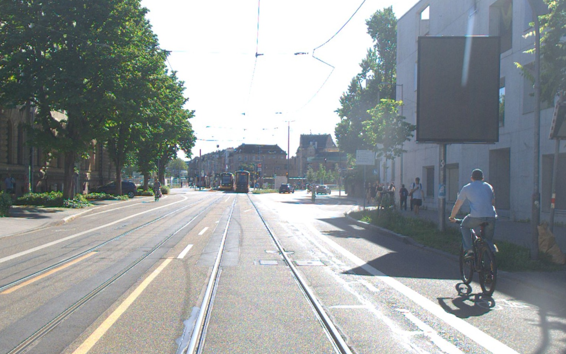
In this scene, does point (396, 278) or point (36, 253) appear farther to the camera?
point (36, 253)

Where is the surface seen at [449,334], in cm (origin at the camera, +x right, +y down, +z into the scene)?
(177, 160, 674)

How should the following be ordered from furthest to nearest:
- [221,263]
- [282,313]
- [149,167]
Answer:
[149,167], [221,263], [282,313]

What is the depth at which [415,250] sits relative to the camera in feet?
54.9

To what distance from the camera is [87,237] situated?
18.6m

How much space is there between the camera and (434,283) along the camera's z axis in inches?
418

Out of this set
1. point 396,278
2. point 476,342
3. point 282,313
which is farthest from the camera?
point 396,278

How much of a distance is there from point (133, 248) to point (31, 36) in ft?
73.9

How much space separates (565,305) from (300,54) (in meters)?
13.7

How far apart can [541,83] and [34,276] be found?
33.9 ft

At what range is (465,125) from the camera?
19.4m

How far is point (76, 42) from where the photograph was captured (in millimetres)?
37275

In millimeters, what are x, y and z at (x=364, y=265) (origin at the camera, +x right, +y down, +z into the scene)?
(1637, 1711, 12791)

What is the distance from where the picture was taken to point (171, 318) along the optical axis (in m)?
7.20

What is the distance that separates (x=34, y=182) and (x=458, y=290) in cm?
4299

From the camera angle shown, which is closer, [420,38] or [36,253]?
[36,253]

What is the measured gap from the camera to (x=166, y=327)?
6903mm

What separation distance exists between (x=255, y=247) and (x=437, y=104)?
24.9 ft

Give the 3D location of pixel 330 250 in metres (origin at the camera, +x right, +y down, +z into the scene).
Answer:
(1.16, 1.72, 15.61)

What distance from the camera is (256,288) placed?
9.55 metres

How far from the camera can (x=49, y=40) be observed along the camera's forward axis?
34635mm

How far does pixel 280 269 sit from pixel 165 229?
10.2 metres
